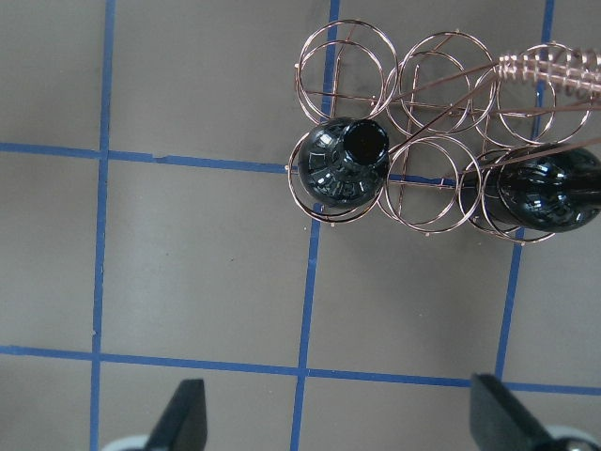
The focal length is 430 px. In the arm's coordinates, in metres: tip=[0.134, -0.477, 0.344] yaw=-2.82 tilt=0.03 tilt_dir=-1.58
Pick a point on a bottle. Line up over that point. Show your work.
Bottle: at (549, 193)
Spot straight below the gripper: (311, 256)
Gap right in the picture ~ 0.178 m
Gap up in the picture ~ 0.069 m
Picture right, in the arm's axes = (cos(yaw), sin(yaw)) = (cos(-2.82), sin(-2.82)) = (-0.949, -0.316)
Picture up, in the arm's axes = (-sin(yaw), cos(yaw)) = (0.316, -0.949)
Move = gap right * picture right + gap up * picture up = 0.178 * (-0.949, -0.316) + 0.069 * (0.316, -0.949) = (-0.147, -0.122) m
Goal = tip + move = (0.134, -0.477) + (-0.147, -0.122) = (-0.013, -0.599) m
Length of the move = sqrt((-0.147)**2 + (-0.122)**2) = 0.191 m
Lined up before moving (within 0.02 m)? 0.191 >= 0.02, so no
